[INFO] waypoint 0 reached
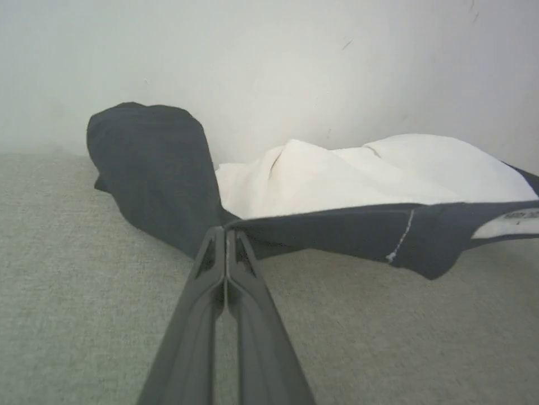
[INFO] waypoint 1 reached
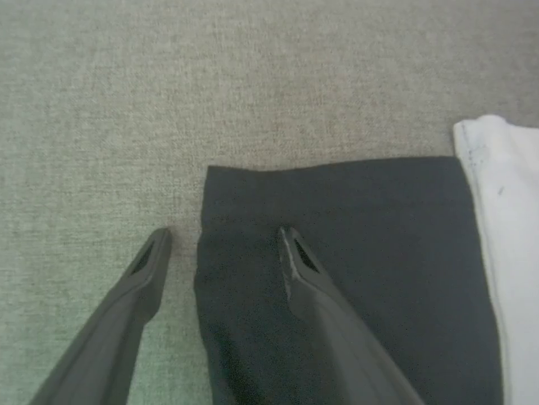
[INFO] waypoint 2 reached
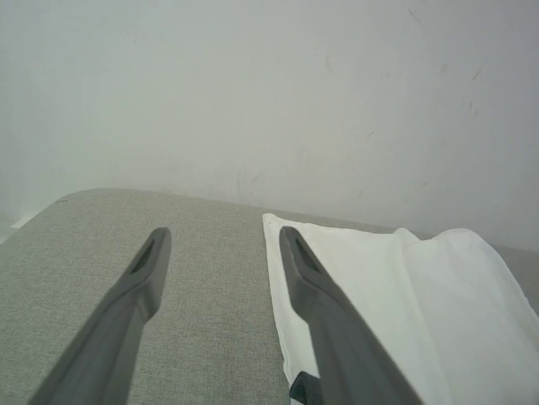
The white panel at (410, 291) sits thirty-three centimetres from the camera.
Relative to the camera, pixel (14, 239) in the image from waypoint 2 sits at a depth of thirty-one centimetres.
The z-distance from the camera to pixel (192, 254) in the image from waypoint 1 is eleven centimetres.
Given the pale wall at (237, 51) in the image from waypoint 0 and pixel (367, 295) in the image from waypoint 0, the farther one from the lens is the pale wall at (237, 51) in the image from waypoint 0.
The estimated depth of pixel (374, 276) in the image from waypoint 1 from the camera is twelve centimetres.
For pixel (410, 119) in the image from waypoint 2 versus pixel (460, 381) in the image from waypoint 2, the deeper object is pixel (410, 119) in the image from waypoint 2.
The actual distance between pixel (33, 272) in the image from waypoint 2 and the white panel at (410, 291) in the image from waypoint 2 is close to forty-one centimetres.
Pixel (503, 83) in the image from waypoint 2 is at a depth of fifty-three centimetres.
